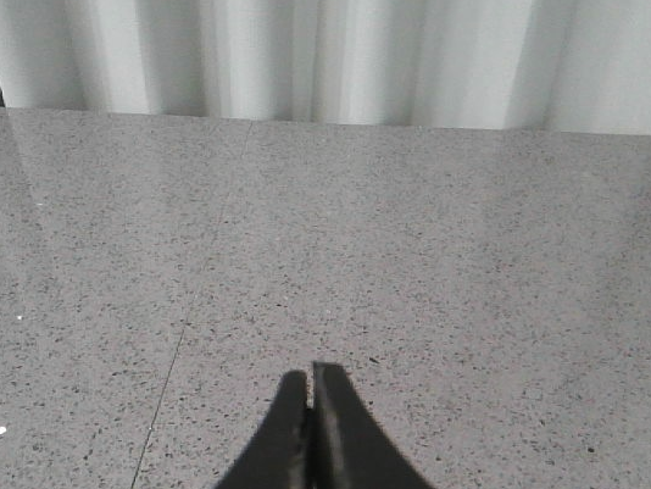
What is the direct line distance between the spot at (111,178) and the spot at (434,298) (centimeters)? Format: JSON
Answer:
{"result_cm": 31.6}
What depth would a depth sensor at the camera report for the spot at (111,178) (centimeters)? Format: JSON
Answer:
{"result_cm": 55.0}
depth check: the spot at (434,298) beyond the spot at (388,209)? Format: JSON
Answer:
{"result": false}
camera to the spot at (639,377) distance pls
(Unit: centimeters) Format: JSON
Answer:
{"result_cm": 37.8}
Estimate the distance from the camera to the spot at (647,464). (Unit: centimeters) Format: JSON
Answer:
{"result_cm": 32.6}
